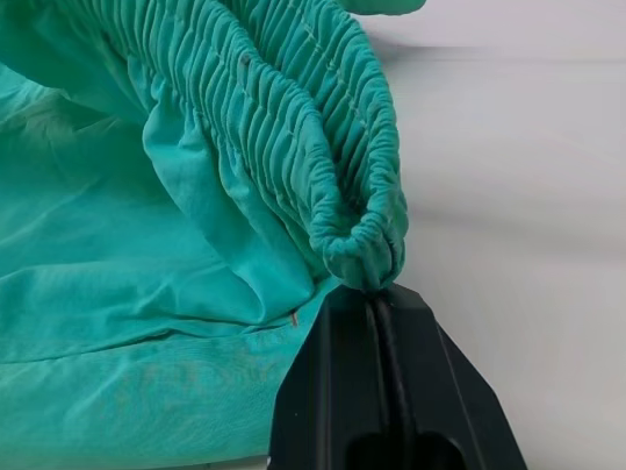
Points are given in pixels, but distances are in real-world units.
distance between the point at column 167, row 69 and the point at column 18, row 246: 9.5 cm
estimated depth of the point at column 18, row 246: 17.4 cm
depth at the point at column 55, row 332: 13.8 cm
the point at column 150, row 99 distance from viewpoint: 15.8 cm
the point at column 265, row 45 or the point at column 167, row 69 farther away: the point at column 167, row 69
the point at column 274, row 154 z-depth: 10.1 cm
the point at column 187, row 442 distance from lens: 10.8 cm
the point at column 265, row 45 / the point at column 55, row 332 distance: 10.4 cm
